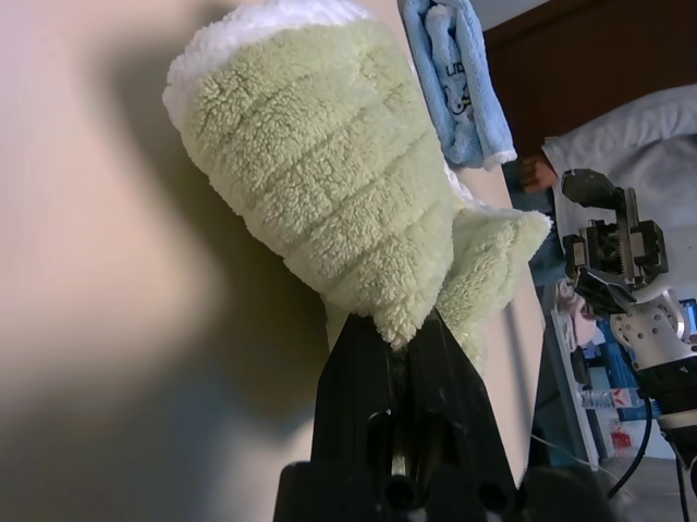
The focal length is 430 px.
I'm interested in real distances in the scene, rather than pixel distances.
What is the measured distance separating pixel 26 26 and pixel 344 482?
111 millimetres

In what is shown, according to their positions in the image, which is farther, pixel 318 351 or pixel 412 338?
pixel 318 351

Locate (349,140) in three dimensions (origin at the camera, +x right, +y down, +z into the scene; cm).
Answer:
(0.0, -2.7, 9.5)

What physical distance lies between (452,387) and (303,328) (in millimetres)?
78

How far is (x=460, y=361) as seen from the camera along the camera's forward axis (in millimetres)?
88

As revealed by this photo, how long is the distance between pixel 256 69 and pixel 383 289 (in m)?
0.053

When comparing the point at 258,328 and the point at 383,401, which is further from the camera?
the point at 258,328

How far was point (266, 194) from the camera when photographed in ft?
0.300

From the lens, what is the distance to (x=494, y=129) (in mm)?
357

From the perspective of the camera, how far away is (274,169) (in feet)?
0.295

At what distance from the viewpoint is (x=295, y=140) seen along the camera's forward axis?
3.51 inches

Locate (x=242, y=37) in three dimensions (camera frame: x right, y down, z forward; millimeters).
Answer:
(-22, -47, 89)

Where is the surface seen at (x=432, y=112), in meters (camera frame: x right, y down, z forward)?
(0.074, -0.133, 0.375)

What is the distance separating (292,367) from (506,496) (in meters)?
0.091

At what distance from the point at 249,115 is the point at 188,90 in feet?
0.043

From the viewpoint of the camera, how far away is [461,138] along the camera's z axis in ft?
1.217

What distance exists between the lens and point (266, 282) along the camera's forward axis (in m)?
0.139

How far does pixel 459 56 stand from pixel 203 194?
313mm

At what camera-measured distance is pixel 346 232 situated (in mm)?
93

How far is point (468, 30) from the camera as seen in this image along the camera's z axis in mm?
346

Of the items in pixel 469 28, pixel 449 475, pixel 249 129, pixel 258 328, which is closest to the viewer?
pixel 449 475

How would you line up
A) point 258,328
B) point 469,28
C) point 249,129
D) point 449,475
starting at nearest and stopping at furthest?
point 449,475 → point 249,129 → point 258,328 → point 469,28

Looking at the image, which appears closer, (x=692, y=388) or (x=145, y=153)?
(x=145, y=153)
